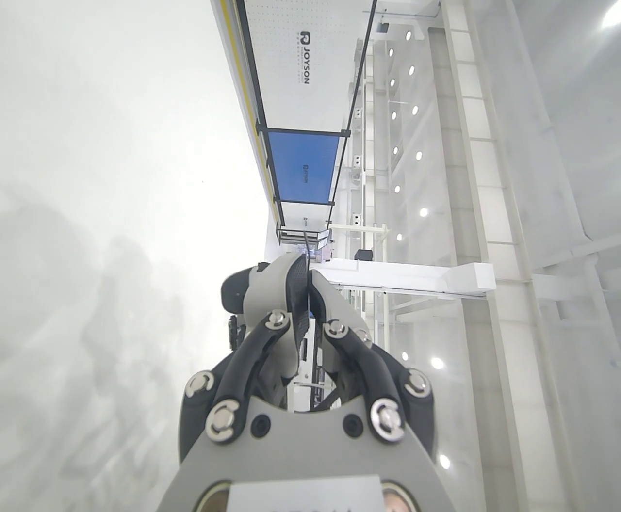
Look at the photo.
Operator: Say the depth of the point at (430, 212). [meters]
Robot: 3.632
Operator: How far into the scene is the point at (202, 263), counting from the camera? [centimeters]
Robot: 34.7
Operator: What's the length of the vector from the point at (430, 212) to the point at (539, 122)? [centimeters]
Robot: 158.6
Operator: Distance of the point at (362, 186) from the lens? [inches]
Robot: 200.5
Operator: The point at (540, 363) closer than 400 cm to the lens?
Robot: yes
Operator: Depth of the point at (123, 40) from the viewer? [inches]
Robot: 6.5
